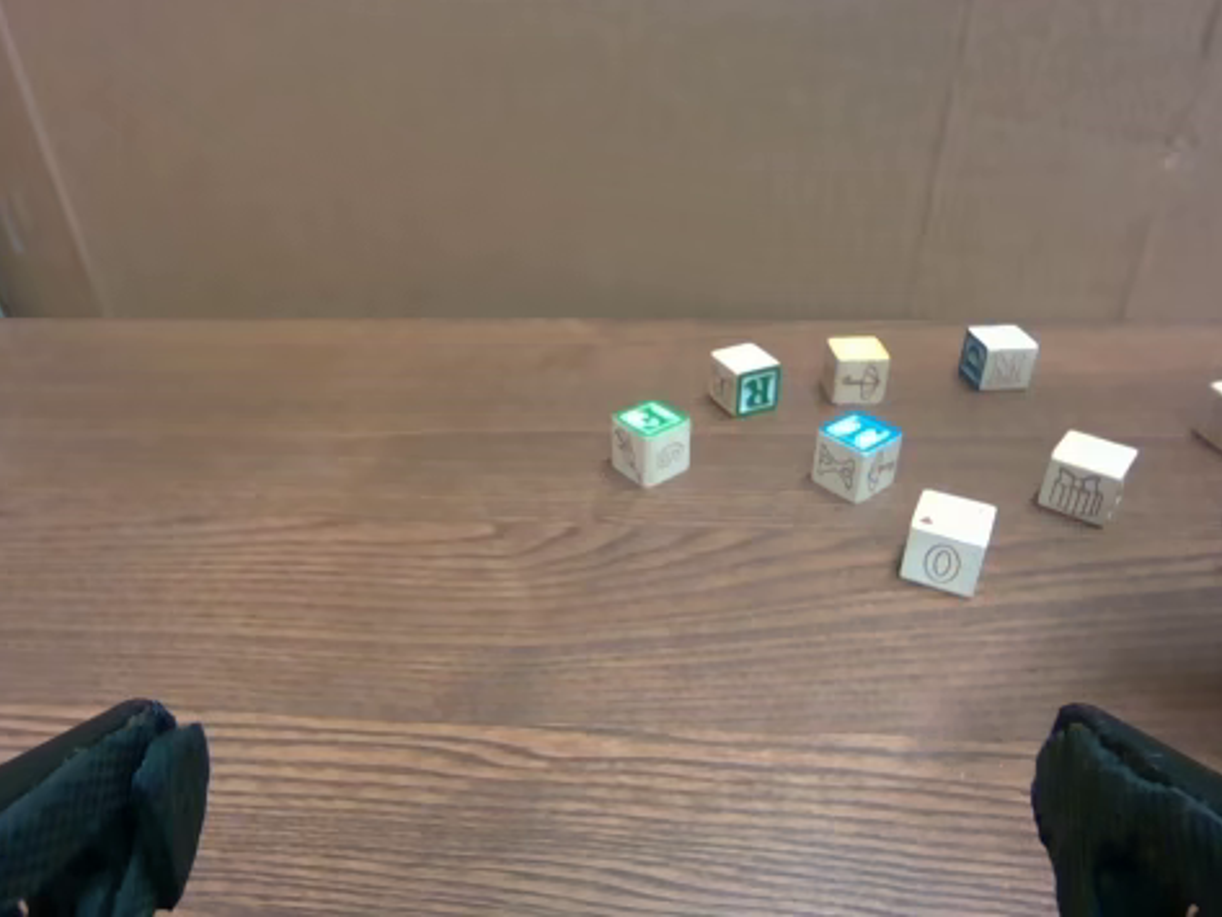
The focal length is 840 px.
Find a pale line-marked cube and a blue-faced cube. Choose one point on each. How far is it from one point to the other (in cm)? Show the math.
Pale line-marked cube: at (952, 528), depth ≈ 34.5 cm
Blue-faced cube: at (859, 440), depth ≈ 40.3 cm
Offset across the image ≈ 4.2 cm
Depth offset = 40.3 - 34.5 = 5.8 cm
Straight-line distance = sqrt(offset across the image^2 + depth offset^2) = sqrt(4.2^2 + 5.8^2) = 7.2 cm
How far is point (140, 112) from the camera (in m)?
0.590
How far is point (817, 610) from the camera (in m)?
0.346
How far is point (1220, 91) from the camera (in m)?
0.503
